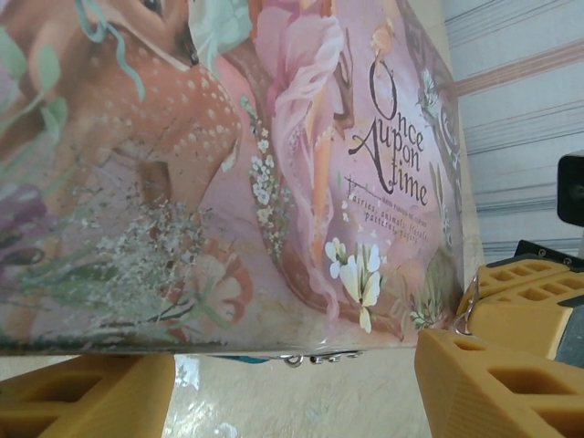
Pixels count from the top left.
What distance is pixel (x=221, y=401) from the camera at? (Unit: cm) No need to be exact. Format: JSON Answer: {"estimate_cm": 17}
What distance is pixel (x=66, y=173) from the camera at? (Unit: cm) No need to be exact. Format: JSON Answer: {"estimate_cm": 6}
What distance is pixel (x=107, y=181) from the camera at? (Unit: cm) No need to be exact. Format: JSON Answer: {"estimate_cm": 6}
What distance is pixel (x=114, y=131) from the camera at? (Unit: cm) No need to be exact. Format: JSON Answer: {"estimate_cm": 6}
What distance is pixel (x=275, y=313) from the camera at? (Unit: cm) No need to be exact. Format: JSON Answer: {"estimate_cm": 9}
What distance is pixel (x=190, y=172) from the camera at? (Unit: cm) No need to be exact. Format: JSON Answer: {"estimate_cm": 7}
